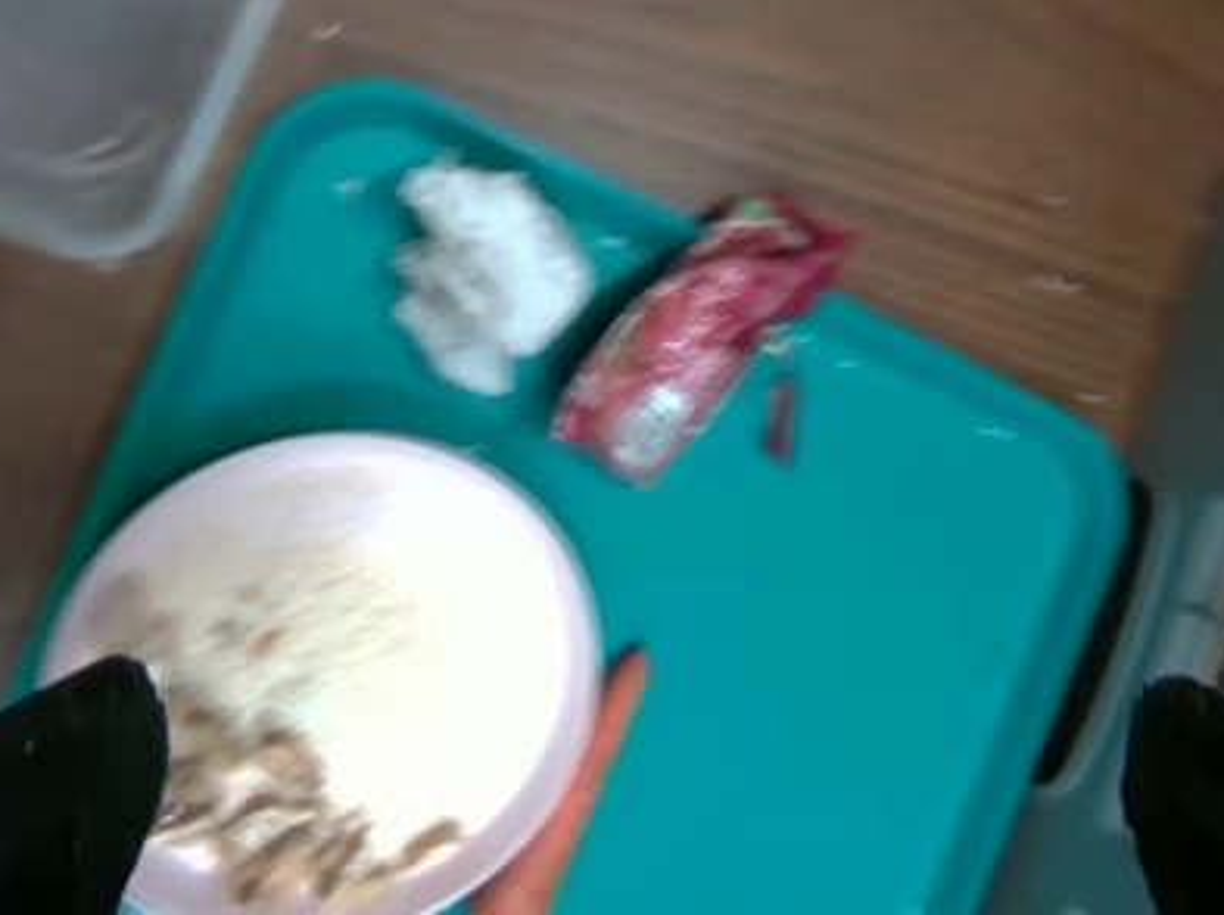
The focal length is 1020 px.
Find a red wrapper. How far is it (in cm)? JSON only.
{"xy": [655, 381], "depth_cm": 38.4}
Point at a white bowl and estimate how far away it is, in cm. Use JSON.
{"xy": [191, 496], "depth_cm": 33.6}
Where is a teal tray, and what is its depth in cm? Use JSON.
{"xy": [854, 589], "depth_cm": 44.3}
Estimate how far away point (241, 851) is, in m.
0.35
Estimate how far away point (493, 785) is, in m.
0.39
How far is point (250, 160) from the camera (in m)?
0.33
